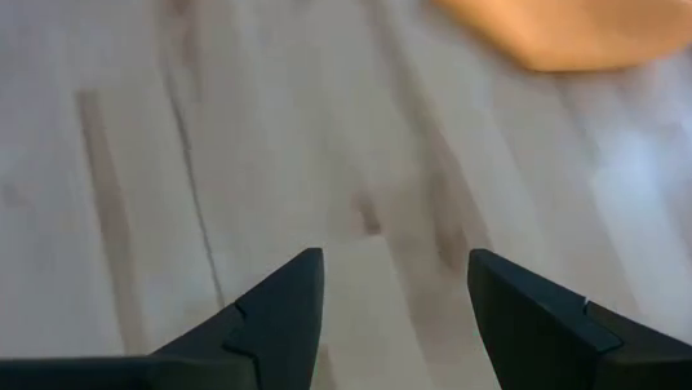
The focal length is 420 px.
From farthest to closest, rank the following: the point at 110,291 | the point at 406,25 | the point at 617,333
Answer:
the point at 406,25, the point at 110,291, the point at 617,333

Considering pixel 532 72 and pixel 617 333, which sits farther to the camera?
pixel 532 72

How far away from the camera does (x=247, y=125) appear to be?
0.22 m

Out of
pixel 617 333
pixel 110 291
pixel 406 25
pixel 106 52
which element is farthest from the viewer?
pixel 406 25

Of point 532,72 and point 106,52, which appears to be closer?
point 106,52

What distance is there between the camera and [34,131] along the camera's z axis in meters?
0.21

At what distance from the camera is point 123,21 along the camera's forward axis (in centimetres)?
22.7

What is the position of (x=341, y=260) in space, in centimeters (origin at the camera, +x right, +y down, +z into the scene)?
(-0.2, 3.3, 21.5)

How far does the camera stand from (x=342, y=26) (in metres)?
0.24

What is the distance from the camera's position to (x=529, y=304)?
7.5 cm

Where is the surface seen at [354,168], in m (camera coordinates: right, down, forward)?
(0.005, -0.014, 0.227)

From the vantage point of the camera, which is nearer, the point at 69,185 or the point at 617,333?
the point at 617,333

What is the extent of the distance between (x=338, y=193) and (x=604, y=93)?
187 mm

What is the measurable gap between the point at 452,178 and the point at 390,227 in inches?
1.82

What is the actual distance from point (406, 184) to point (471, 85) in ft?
0.25

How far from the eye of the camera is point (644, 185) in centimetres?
25.0

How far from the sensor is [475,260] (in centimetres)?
10.3

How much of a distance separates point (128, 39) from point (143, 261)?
117mm

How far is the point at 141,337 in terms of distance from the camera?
0.19m

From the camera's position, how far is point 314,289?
89 mm

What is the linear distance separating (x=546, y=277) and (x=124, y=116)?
23.9 cm

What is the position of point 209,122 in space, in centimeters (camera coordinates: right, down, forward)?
(-7.0, -3.8, 22.1)

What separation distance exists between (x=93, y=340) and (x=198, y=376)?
0.19 meters
